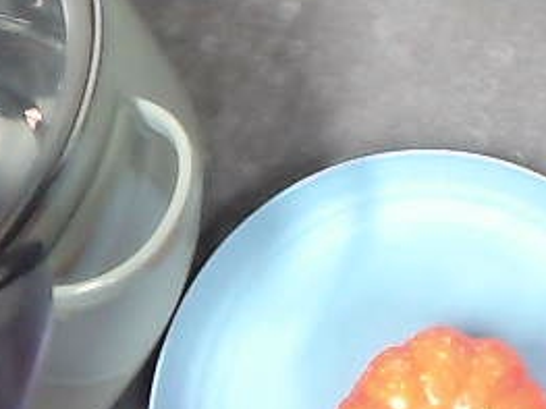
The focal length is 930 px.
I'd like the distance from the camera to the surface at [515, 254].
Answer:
377 mm.
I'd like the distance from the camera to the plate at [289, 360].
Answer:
383 mm.
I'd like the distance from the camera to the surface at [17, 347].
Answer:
123 mm.
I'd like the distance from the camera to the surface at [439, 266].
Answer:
385 mm.
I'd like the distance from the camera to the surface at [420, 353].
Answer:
318 mm.
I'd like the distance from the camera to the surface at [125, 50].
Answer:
317 mm.
